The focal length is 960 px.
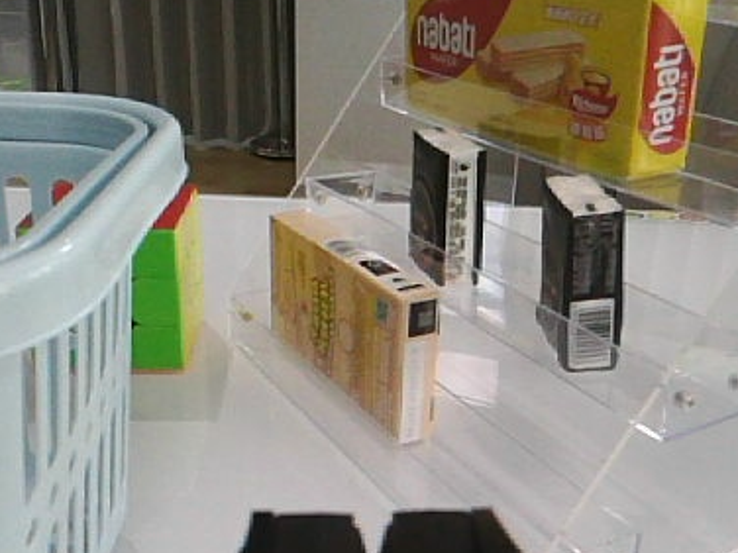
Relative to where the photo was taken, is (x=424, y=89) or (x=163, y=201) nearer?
(x=163, y=201)

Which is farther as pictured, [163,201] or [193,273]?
[193,273]

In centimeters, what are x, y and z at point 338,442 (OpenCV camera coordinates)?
(-1.6, 8.8, 50.7)

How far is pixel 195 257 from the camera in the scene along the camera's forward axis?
0.611 m

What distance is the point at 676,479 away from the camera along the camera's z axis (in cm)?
48.6

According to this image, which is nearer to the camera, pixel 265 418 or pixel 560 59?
pixel 560 59

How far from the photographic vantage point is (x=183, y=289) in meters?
0.571

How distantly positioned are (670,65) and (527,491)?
209mm

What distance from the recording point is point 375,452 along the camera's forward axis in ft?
1.637

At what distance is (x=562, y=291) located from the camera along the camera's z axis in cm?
41.4

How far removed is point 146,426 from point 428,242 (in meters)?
0.182

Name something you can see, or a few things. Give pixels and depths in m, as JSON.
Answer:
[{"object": "coloured cube", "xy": [159, 277], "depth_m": 0.551}, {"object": "yellow carton", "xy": [356, 322], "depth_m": 0.511}, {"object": "nabati box", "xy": [558, 40], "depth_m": 0.477}]

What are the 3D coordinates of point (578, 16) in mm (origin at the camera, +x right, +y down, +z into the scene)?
(98, -122, 464)

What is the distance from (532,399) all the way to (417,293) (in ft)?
0.416

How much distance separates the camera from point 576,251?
40.2cm

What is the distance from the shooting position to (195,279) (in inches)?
24.11

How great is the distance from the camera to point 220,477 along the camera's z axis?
0.474 meters

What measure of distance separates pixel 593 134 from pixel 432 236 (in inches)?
3.89
